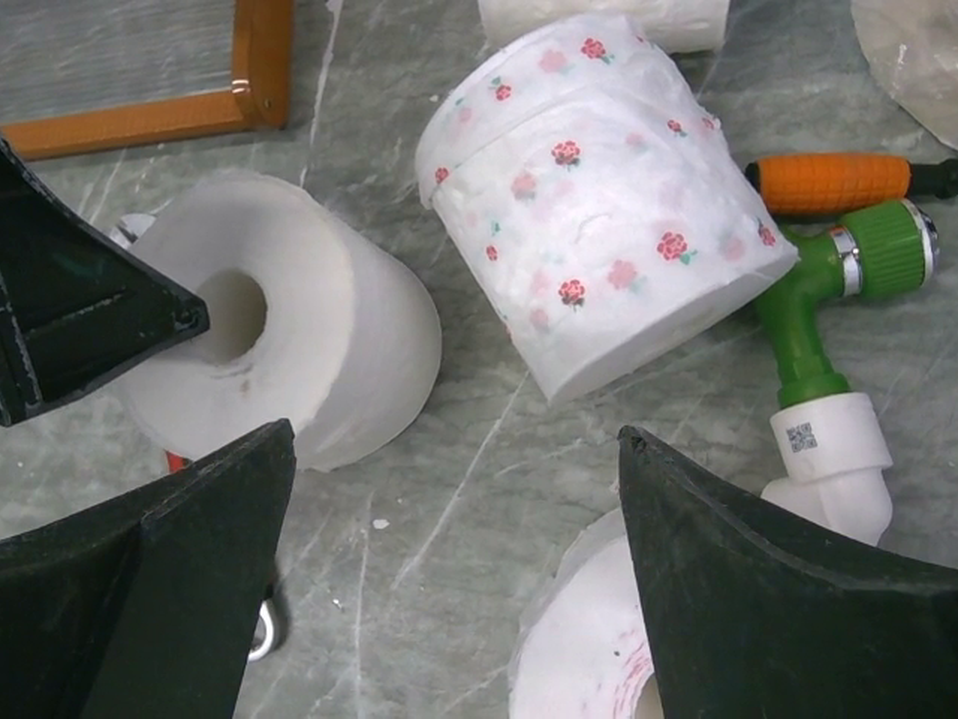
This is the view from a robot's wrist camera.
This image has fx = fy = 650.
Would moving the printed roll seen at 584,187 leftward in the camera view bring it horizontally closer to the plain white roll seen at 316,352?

Yes

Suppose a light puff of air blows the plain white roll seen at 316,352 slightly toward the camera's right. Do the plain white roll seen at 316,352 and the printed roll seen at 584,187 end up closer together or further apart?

Closer together

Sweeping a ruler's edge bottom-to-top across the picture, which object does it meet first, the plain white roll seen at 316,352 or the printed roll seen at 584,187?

The plain white roll

